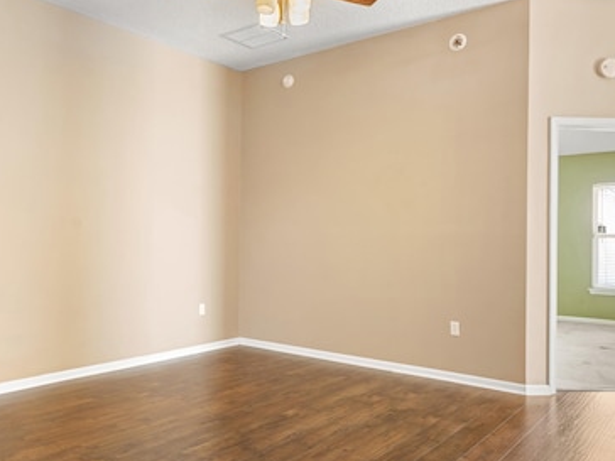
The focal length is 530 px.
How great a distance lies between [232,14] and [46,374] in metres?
3.32

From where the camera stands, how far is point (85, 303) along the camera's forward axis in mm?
4276

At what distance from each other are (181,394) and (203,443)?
3.24 ft

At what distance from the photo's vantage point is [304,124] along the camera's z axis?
18.1 feet

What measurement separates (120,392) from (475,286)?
2969mm

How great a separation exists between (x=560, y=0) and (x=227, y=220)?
11.7 feet

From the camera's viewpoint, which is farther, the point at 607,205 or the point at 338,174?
the point at 607,205

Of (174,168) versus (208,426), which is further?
(174,168)

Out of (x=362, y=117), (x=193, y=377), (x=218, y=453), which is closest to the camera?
(x=218, y=453)

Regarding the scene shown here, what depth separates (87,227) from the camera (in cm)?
432

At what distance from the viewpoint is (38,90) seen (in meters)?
3.95

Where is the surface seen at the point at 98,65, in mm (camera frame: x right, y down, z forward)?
(-1828, -1445, 4415)

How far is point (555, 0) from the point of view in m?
4.38

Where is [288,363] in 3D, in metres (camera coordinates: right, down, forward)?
(-0.21, 1.27, 5.02)

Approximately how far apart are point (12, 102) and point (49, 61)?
1.62 ft

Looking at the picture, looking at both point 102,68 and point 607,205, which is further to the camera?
point 607,205

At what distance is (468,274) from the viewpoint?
4.58 meters

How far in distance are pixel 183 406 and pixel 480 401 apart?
217 cm

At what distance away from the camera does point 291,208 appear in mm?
5596

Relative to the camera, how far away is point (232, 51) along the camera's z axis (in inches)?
209

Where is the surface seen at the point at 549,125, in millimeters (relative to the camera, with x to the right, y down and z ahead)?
(1835, -806, 4372)

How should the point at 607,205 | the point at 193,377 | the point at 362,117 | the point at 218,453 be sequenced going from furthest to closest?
the point at 607,205
the point at 362,117
the point at 193,377
the point at 218,453

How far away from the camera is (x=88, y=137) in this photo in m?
4.34
